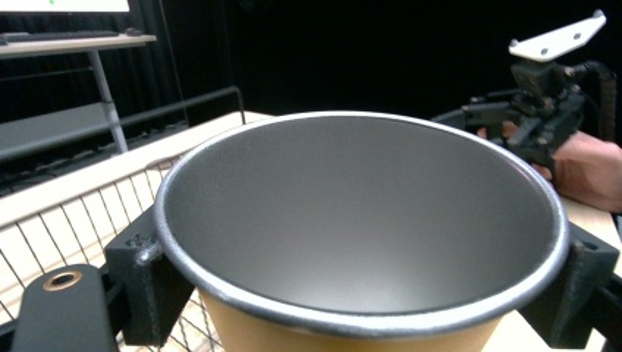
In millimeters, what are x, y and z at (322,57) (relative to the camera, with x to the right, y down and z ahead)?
(45, -495, 1330)

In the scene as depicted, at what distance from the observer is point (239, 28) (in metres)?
1.522

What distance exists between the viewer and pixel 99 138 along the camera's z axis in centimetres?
223.6

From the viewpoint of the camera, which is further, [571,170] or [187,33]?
[187,33]

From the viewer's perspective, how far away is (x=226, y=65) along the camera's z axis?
4.999 feet

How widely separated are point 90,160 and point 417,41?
6.973 ft

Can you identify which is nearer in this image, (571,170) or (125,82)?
(571,170)

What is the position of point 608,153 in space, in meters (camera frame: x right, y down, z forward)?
(0.274, -0.021, 0.292)

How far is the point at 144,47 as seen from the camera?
2.191 meters

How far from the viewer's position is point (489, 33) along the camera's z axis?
966 mm

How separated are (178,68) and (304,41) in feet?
1.870

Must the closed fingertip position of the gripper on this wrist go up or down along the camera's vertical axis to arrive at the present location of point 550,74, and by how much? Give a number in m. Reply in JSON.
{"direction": "up", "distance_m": 0.102}

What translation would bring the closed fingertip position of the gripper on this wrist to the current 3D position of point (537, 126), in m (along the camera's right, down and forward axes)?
(0.204, -0.054, 0.184)

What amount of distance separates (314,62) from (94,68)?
1.231 metres

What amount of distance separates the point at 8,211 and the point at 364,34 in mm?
1153

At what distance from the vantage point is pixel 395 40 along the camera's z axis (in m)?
1.134

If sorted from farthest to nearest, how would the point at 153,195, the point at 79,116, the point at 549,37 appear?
1. the point at 79,116
2. the point at 153,195
3. the point at 549,37

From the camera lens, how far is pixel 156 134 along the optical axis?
2.461m

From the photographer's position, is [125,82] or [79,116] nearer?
[79,116]

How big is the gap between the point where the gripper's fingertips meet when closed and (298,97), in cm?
139.7

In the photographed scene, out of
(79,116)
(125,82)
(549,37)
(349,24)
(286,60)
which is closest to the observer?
(549,37)

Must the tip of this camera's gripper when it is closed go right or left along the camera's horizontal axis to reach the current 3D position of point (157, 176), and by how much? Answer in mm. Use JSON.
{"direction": "left", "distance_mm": 212}

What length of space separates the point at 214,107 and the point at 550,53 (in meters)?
1.507

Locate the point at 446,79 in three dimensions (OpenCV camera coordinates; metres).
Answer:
(0.455, -0.324, 1.066)

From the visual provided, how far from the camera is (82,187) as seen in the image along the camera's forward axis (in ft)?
1.312

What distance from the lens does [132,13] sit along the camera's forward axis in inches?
75.46

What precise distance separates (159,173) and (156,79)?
2.235m
